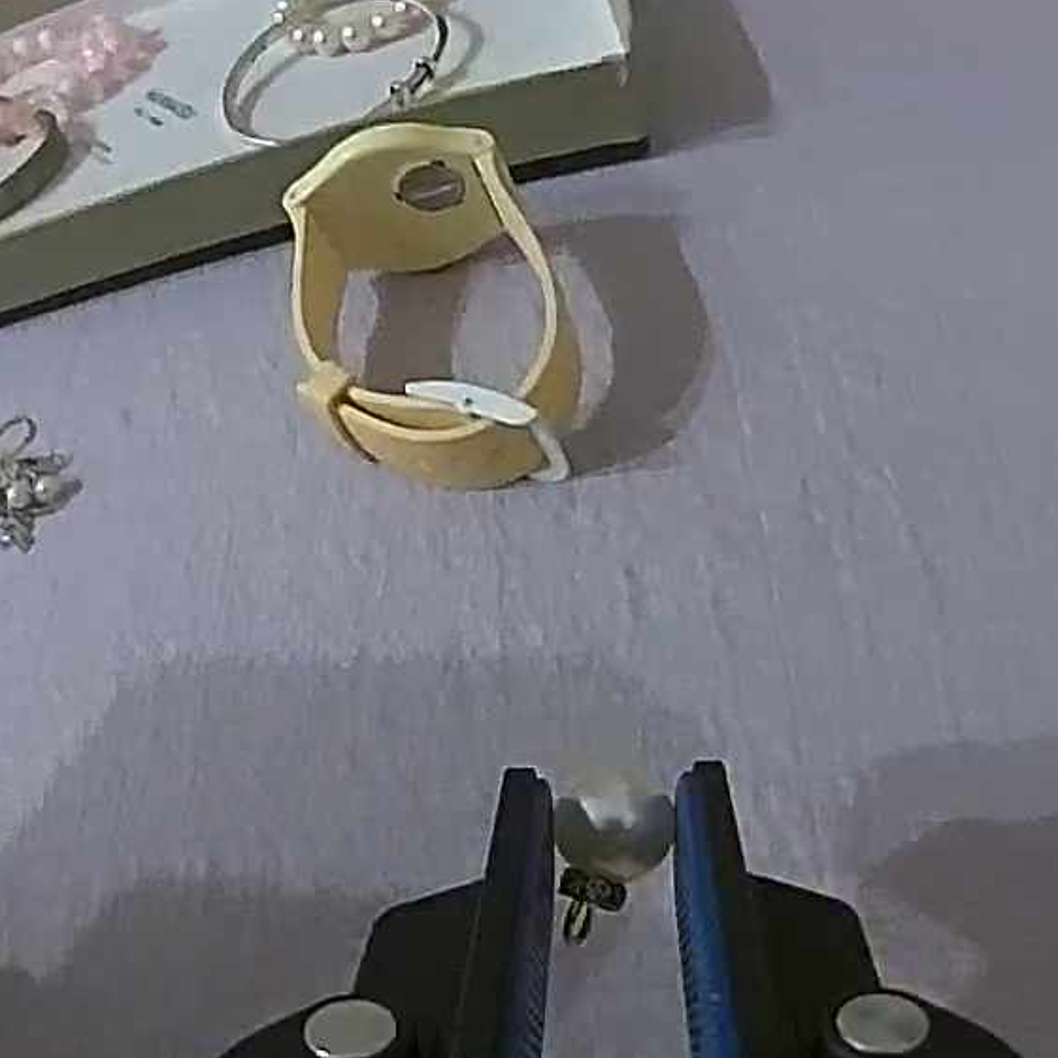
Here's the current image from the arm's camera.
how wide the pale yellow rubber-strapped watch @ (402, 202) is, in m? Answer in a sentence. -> The width of the pale yellow rubber-strapped watch @ (402, 202) is 0.056m.
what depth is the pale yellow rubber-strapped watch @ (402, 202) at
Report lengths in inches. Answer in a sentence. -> Measured from the camera, the pale yellow rubber-strapped watch @ (402, 202) is 9.2in away.
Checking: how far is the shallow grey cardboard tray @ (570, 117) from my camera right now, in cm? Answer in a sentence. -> From the viewpoint of this photo, the shallow grey cardboard tray @ (570, 117) is 25.6cm away.
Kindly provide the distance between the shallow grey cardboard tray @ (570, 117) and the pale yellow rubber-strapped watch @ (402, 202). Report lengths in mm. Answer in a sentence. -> The 3D distance between the shallow grey cardboard tray @ (570, 117) and the pale yellow rubber-strapped watch @ (402, 202) comes to 49mm.
